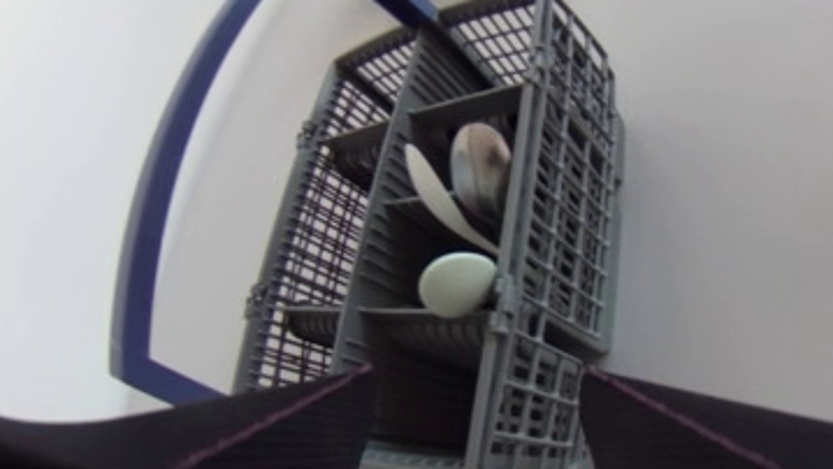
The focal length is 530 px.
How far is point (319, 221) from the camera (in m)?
0.29
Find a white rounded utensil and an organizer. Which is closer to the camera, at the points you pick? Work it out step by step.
White rounded utensil: pixel (458, 279), depth ≈ 16.6 cm
Organizer: pixel (493, 61), depth ≈ 29.3 cm
Comparison: 16.6 < 29.3
Closer to the camera: white rounded utensil
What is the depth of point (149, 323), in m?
0.14
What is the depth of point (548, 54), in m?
0.22
